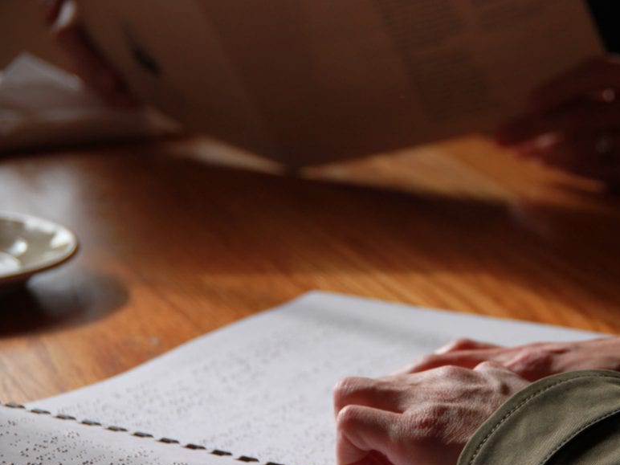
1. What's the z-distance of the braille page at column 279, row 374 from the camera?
81.6 centimeters
